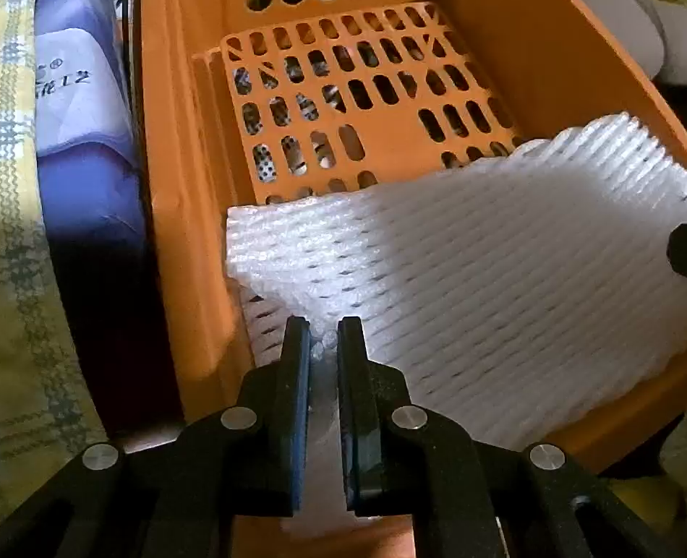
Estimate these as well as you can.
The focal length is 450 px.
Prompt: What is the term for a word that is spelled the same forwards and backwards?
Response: A palindrome

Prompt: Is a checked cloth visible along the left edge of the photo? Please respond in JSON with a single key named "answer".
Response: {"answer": "yes"}

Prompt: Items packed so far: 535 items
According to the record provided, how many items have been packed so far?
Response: A total of 535 items have been packed so far.

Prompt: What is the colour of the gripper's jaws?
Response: The gripper's jaws are black.

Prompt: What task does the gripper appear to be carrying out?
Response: The gripper appears to be handling a piece of foam netting at a plastic basket.

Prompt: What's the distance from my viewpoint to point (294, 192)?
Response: It's 9.0 inches away.

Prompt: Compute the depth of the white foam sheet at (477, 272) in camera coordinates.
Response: Approximately 6.3 inches.

